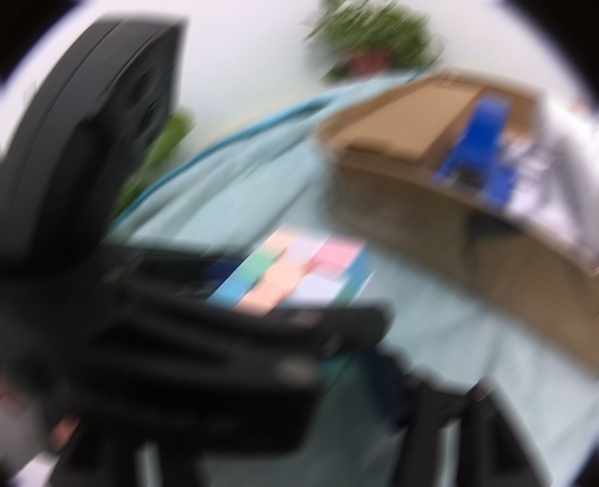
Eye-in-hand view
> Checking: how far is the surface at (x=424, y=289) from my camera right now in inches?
around 6.2 inches
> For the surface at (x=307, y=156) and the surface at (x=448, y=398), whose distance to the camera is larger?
the surface at (x=307, y=156)
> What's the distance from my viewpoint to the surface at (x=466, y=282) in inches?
around 5.0 inches
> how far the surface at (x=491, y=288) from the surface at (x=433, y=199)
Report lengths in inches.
around 2.6 inches
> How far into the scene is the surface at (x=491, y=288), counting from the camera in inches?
around 4.3 inches
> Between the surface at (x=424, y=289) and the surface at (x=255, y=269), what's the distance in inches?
around 4.8 inches
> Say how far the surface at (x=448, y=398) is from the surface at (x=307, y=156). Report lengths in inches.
around 13.5 inches
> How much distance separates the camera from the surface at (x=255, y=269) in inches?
around 4.1 inches
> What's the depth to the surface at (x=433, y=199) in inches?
around 4.4 inches
